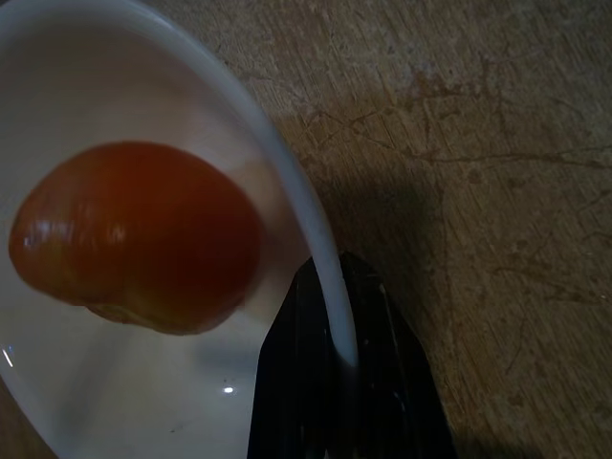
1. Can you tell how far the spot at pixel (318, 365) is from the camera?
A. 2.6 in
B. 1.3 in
A
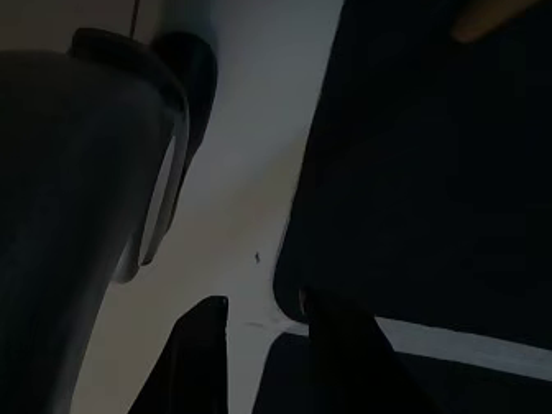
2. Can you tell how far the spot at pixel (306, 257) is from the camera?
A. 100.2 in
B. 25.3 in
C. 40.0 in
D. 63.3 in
B
